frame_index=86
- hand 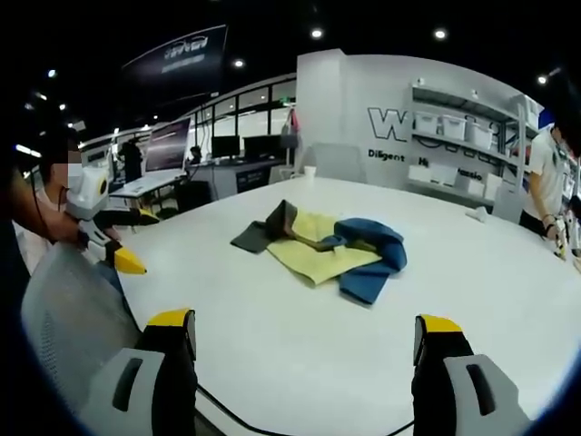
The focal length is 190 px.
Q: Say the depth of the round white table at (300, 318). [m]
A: Roughly 0.235 meters.
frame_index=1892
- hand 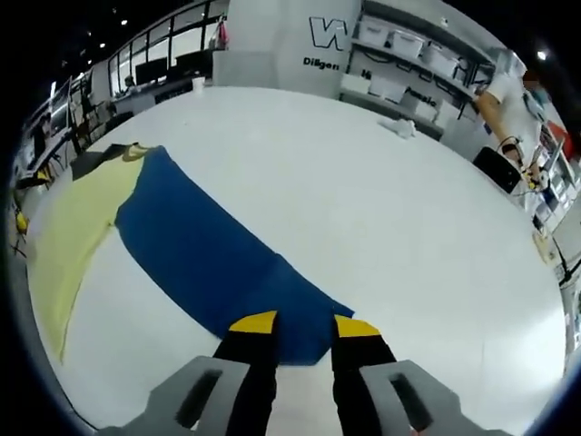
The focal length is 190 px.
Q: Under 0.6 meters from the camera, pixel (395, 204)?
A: Yes.
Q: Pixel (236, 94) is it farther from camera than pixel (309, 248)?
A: Yes.
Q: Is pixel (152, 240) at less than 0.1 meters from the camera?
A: No.
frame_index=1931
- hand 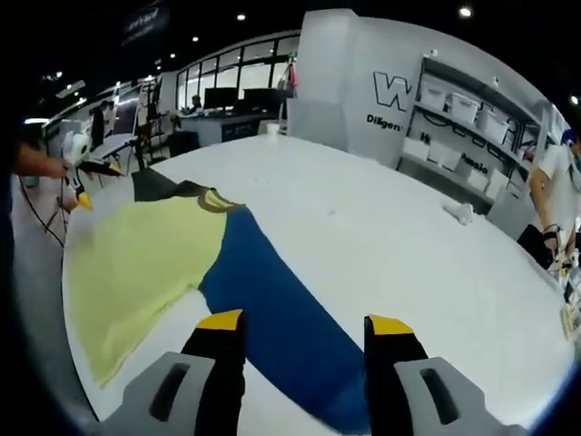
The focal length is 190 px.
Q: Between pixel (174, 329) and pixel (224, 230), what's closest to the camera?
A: Pixel (174, 329).
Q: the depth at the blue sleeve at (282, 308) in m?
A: Roughly 0.230 meters.
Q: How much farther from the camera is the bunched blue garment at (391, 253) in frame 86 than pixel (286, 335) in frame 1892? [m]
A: 0.195 meters.
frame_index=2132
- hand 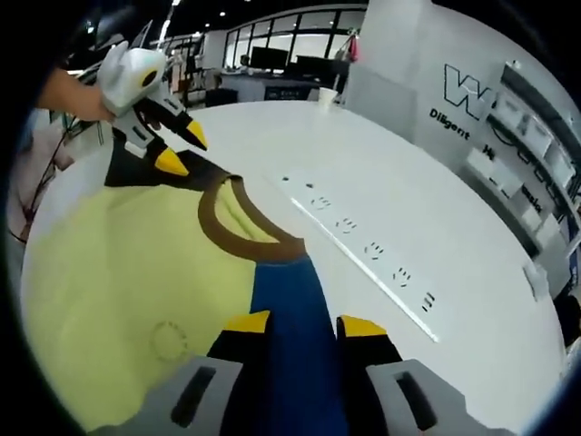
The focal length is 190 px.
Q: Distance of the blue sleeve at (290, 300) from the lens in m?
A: Roughly 0.138 meters.
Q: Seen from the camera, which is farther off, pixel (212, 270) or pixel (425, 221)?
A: Pixel (425, 221).
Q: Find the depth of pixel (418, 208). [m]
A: Roughly 0.273 meters.
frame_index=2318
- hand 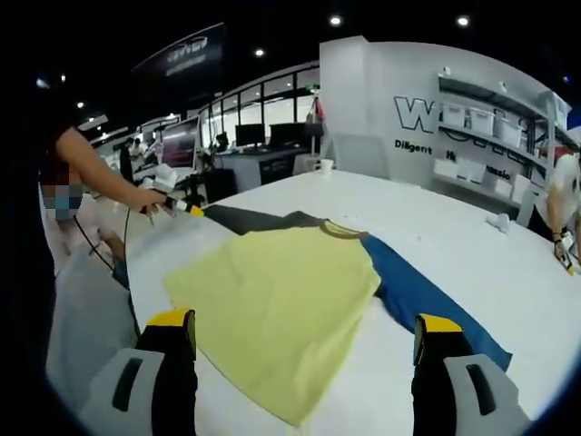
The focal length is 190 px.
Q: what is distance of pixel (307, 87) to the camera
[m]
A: Roughly 3.105 meters.
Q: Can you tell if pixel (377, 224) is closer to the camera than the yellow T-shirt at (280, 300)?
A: No.
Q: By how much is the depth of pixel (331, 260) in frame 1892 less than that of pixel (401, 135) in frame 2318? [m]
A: 1.917 meters.
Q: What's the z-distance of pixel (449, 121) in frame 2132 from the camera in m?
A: Roughly 1.389 meters.
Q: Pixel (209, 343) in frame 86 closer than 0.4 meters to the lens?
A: Yes.
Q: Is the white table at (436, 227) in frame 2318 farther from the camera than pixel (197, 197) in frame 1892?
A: Yes.
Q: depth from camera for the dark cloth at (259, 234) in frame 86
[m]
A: Roughly 0.445 meters.
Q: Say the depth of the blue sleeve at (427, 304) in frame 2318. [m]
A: Roughly 0.259 meters.
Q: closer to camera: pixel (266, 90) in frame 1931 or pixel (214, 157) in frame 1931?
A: Pixel (214, 157) in frame 1931.
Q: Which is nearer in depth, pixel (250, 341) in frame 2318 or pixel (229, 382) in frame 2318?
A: Pixel (229, 382) in frame 2318.
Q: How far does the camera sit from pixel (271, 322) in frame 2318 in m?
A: Roughly 0.257 meters.
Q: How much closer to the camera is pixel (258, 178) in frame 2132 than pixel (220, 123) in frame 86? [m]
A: 4.042 meters.
